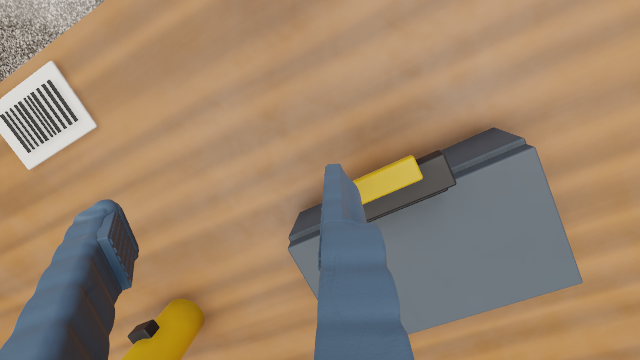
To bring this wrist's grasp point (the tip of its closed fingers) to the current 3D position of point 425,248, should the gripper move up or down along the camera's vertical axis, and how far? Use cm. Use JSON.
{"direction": "down", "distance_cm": 5.3}

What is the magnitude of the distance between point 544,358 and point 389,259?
0.274 m

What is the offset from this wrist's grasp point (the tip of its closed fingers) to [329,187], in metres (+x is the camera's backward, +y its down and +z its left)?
(0.039, -0.003, 0.000)

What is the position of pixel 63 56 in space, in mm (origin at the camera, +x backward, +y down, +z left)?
(-331, -133, 276)

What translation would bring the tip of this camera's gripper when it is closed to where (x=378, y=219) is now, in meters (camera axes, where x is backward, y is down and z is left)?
(-0.072, 0.027, -0.046)

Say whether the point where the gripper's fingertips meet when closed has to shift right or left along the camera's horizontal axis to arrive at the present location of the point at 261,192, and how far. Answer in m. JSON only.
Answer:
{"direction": "left", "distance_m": 0.071}

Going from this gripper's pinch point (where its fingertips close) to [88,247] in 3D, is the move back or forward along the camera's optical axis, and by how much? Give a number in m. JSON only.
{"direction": "back", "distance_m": 0.058}

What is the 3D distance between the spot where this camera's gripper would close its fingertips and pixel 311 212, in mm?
141

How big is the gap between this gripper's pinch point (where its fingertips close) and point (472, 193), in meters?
0.130

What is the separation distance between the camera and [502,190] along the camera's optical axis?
244mm

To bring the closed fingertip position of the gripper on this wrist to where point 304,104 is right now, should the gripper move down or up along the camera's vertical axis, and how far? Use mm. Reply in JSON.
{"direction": "up", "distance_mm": 84}

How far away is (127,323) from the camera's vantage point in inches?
17.44

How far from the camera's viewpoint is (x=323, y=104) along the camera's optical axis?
313 mm

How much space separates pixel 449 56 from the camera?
285 millimetres

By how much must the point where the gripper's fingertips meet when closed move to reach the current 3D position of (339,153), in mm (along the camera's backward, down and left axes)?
(-133, -35, -16)

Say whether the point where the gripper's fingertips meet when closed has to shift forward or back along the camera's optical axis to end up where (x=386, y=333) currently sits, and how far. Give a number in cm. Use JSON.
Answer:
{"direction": "back", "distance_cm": 12.2}

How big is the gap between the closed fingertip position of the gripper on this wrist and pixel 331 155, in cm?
13.9

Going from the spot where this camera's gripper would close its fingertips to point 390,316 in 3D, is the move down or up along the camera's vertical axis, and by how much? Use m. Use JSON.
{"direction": "down", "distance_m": 0.027}

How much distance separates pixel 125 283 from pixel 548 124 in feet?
1.176

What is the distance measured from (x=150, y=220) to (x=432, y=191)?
0.336 meters
